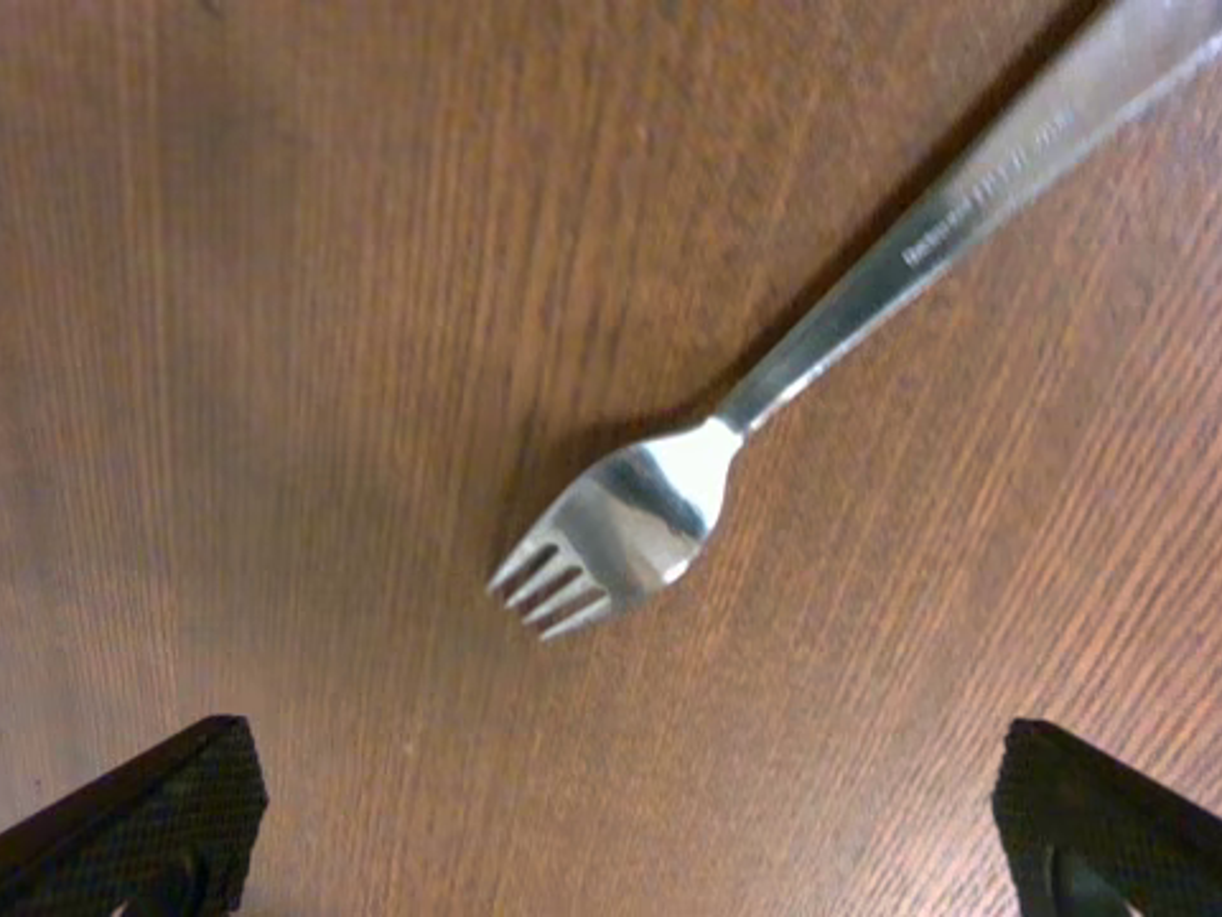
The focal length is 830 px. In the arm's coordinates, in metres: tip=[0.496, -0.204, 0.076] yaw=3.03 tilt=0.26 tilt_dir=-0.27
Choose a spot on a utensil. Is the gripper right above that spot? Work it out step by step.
Utensil: at (617, 536)
Going straight down, the gripper lands at: (715, 504)
Gap right in the image ≈ -0.019 m
Gap up in the image ≈ -0.009 m
Image right, in the arm's axes = (cos(yaw), sin(yaw)) = (cos(3.03), sin(3.03)) = (-0.994, 0.111)
Image up, in the arm's axes = (-sin(yaw), cos(yaw)) = (-0.111, -0.994)
Move = gap right × image right + gap up × image up = -0.019 × (-0.994, 0.111) + (-0.009) × (-0.111, -0.994) = (0.020, 0.007) m
New position = tip + move = (0.496, -0.204) + (0.020, 0.007) = (0.516, -0.197) m
Distance to move = √(0.020² + 0.007²) = 0.021 m
Lined up (within 0.02 m)? 0.021 ≥ 0.02, so no
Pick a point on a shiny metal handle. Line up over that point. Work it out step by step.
Shiny metal handle: at (1149, 39)
Going straight down, the gripper lands at: (715, 504)
Gap right in the image ≈ 0.060 m
Gap up in the image ≈ 0.079 m
Image right, in the arm's axes = (cos(yaw), sin(yaw)) = (cos(3.03), sin(3.03)) = (-0.994, 0.111)
Image up, in the arm's axes = (-sin(yaw), cos(yaw)) = (-0.111, -0.994)
Move = gap right × image right + gap up × image up = 0.060 × (-0.994, 0.111) + 0.079 × (-0.111, -0.994) = (-0.068, -0.072) m
New position = tip + move = (0.496, -0.204) + (-0.068, -0.072) = (0.428, -0.276) m
Distance to move = √((-0.068)² + (-0.072)²) = 0.099 m
Already lined up (within 0.02 m)? 0.099 ≥ 0.02, so no
